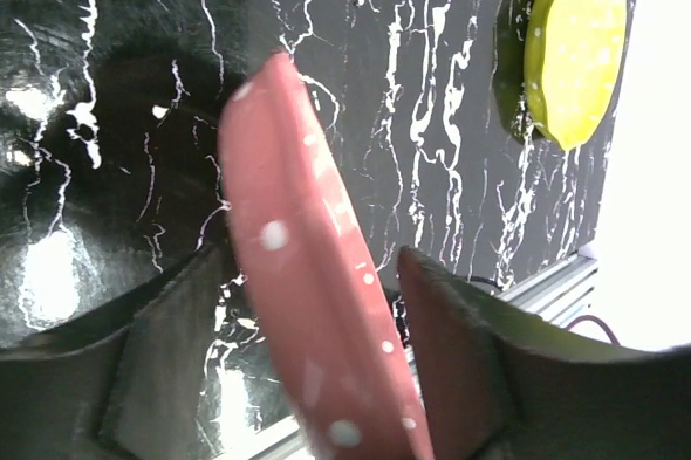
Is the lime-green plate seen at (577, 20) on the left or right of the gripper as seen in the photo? Right.
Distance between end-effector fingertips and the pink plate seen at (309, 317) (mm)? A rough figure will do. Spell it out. Fifty-four millimetres.
